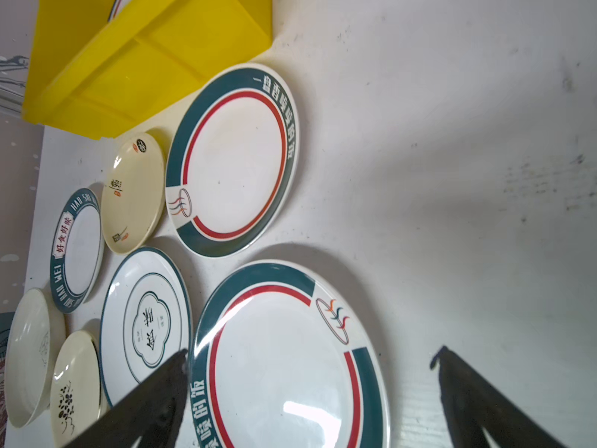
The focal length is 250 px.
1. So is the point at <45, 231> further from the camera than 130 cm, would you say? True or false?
False
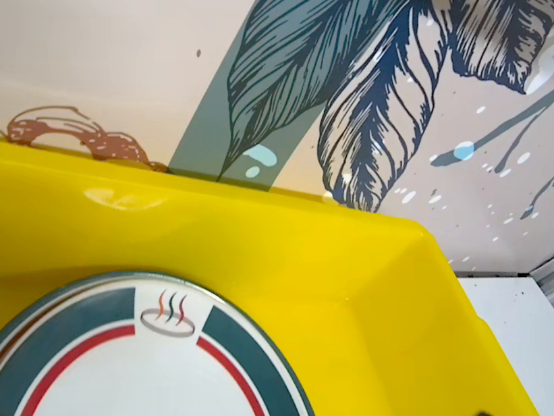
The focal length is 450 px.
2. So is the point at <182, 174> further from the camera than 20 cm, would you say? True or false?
True
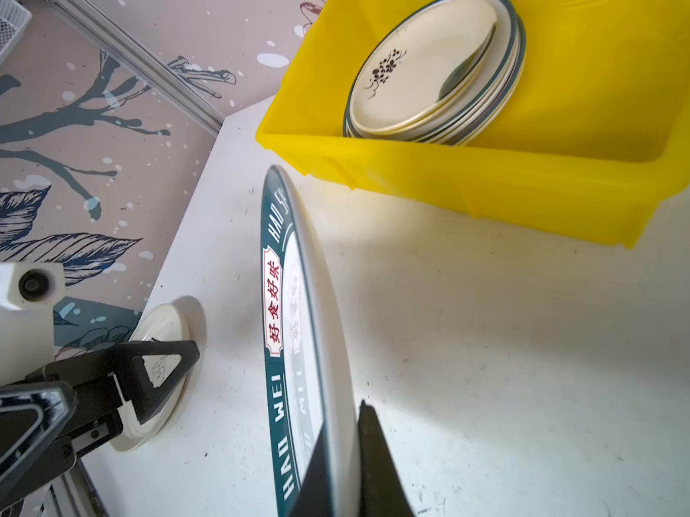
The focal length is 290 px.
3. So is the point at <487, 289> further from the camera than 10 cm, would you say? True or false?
True
